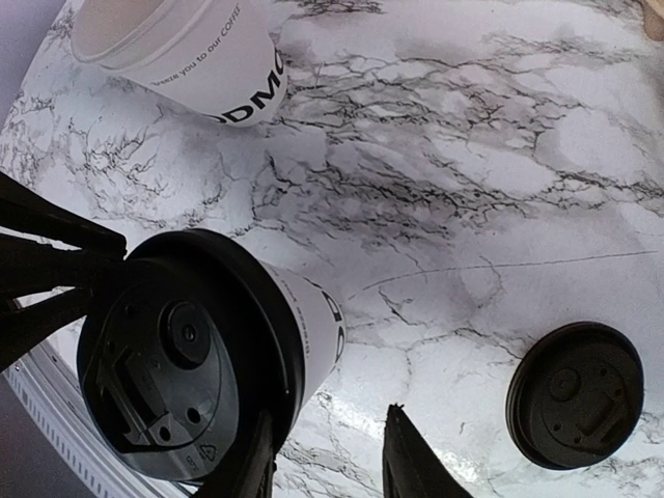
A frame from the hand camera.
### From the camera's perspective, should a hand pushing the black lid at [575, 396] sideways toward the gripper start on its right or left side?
right

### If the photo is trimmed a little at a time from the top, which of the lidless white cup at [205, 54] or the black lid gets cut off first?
the lidless white cup

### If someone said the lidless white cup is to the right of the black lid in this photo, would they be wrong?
yes

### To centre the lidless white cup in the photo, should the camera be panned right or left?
left

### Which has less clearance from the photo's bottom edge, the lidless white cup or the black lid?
the black lid

